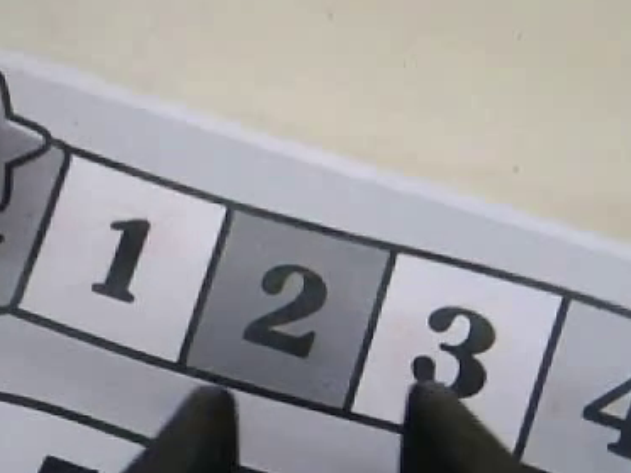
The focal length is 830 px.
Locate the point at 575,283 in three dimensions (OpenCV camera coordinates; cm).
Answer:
(6.8, 1.2, 22.1)

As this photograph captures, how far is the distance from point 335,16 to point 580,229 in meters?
0.09

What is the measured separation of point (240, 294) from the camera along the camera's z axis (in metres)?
0.22

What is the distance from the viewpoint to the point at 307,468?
217 mm

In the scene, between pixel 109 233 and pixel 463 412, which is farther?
pixel 109 233

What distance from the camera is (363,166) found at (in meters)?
0.23

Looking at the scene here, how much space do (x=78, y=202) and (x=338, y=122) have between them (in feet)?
0.24

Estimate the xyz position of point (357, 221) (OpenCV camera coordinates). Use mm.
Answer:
(11, -4, 224)

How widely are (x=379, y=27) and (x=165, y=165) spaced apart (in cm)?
6.9

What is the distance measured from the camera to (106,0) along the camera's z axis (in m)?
0.23

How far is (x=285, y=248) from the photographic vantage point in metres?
0.22

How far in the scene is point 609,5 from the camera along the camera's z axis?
231 mm

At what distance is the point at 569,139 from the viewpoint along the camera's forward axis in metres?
0.23

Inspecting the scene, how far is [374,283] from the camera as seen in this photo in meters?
0.22

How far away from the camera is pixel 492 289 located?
0.22 m

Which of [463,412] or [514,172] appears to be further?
[514,172]

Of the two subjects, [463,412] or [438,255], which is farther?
[438,255]

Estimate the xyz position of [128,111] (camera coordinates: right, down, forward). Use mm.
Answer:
(-51, -34, 229)

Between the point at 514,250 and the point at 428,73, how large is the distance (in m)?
0.05

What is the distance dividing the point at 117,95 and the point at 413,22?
0.08 meters

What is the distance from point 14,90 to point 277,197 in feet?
0.26
